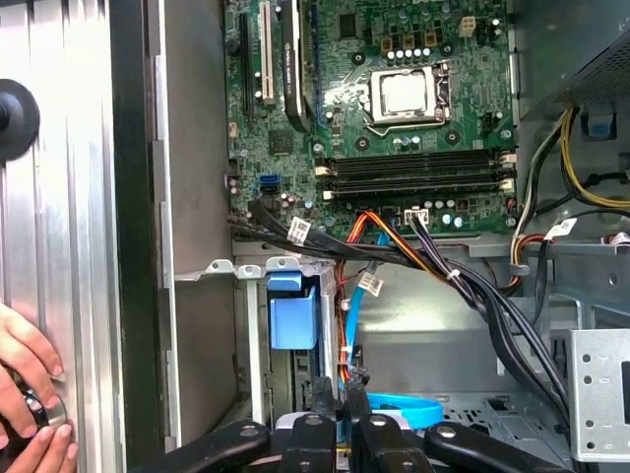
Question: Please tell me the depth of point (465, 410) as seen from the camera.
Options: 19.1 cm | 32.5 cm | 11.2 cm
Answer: 32.5 cm

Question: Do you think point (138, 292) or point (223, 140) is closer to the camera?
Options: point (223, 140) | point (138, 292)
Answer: point (138, 292)

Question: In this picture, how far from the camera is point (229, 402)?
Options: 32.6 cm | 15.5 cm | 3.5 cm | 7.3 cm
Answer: 32.6 cm

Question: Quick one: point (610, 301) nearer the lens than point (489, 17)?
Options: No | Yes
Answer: Yes

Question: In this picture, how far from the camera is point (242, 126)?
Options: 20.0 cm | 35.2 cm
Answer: 35.2 cm

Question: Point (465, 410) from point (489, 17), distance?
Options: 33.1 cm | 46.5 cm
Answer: 33.1 cm

